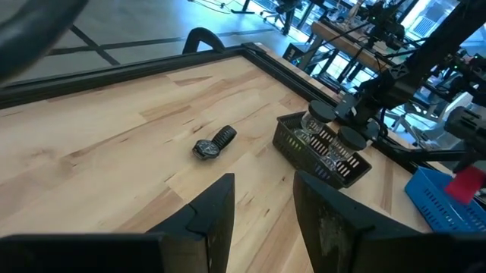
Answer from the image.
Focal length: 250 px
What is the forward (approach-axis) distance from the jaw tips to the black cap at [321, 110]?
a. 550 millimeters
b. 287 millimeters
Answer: b
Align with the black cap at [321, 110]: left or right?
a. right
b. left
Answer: a
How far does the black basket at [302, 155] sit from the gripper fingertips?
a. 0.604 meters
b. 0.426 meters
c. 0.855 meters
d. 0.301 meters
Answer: d
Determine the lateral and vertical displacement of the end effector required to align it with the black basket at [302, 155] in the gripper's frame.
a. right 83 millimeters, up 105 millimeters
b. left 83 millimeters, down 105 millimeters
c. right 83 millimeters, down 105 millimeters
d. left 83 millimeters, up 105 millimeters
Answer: c
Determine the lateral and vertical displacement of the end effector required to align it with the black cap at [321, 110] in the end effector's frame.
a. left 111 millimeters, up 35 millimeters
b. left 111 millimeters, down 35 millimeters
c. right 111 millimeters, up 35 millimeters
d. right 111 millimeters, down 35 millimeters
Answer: d
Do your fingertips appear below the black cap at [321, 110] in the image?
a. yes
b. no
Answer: a
